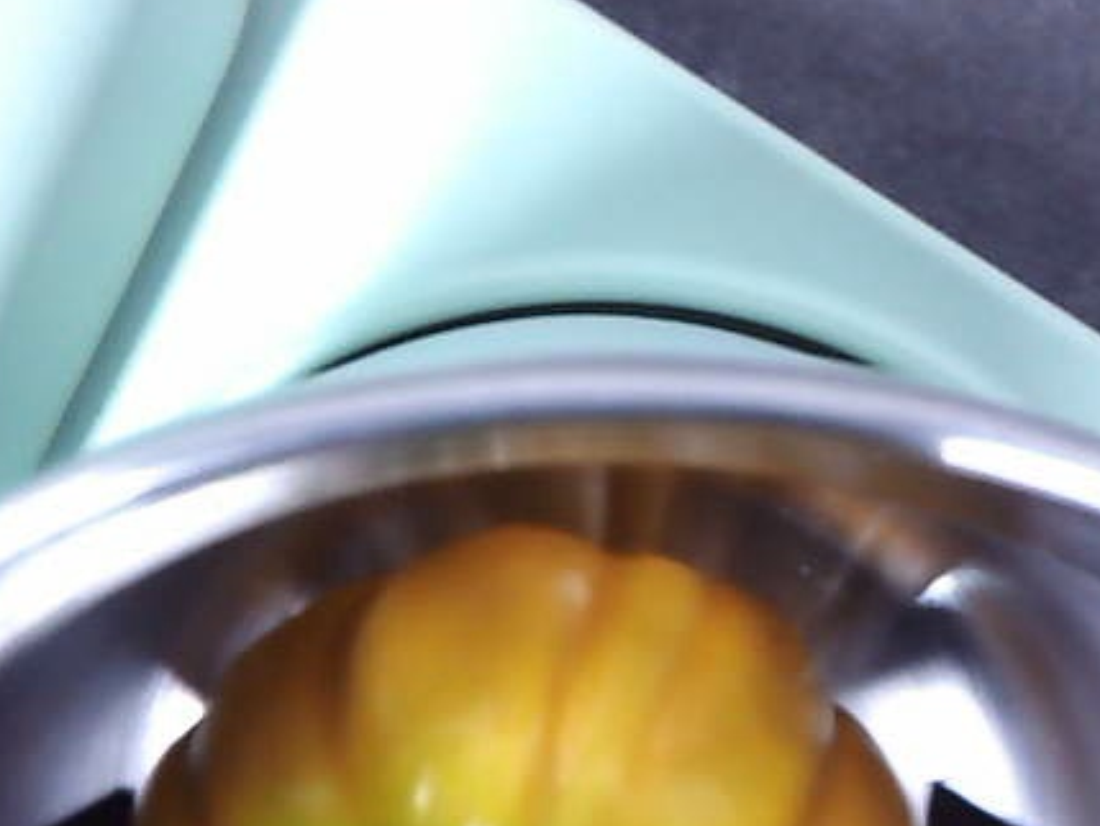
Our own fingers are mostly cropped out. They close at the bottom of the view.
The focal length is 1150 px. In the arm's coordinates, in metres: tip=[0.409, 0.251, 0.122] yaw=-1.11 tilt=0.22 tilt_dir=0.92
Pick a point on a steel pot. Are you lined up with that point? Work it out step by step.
Steel pot: at (537, 406)
Going straight down, the gripper lands at: (540, 822)
Error right in the picture ≈ -0.003 m
Error up in the picture ≈ 0.043 m
Picture right, in the arm's axes = (cos(yaw), sin(yaw)) = (cos(-1.11), sin(-1.11)) = (0.445, -0.896)
Picture up, in the arm's axes = (-sin(yaw), cos(yaw)) = (0.896, 0.445)
Move = error right × picture right + error up × picture up = -0.003 × (0.445, -0.896) + 0.043 × (0.896, 0.445) = (0.037, 0.022) m
Target = tip + move = (0.409, 0.251) + (0.037, 0.022) = (0.446, 0.273) m
Distance to move = √(0.037² + 0.022²) = 0.043 m
Lined up (within 0.02 m)? 0.043 ≥ 0.02, so no
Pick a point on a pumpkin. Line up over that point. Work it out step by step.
Pumpkin: at (537, 706)
Going straight down, the gripper lands at: (540, 822)
Error right in the picture ≈ 0.001 m
Error up in the picture ≈ 0.021 m
Picture right, in the arm's axes = (cos(yaw), sin(yaw)) = (cos(-1.11), sin(-1.11)) = (0.445, -0.896)
Picture up, in the arm's axes = (-sin(yaw), cos(yaw)) = (0.896, 0.445)
Move = error right × picture right + error up × picture up = 0.001 × (0.445, -0.896) + 0.021 × (0.896, 0.445) = (0.019, 0.008) m
Target = tip + move = (0.409, 0.251) + (0.019, 0.008) = (0.428, 0.259) m
Distance to move = √(0.019² + 0.008²) = 0.021 m
Already lined up (within 0.02 m)? 0.021 ≥ 0.02, so no
